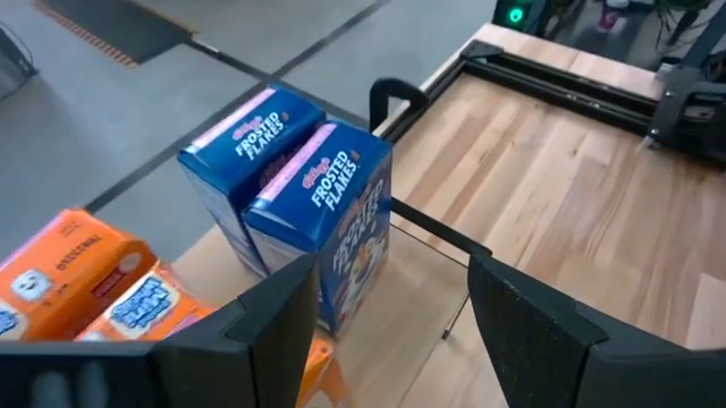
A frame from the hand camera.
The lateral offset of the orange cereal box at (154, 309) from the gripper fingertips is 9 cm to the left.
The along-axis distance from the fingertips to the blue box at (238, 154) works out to 8 cm.
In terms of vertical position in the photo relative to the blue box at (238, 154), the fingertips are further down.
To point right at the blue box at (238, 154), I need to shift 7 cm to the left and 2 cm up.
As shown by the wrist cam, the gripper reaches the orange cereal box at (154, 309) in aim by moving down.
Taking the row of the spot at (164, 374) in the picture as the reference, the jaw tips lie above it.
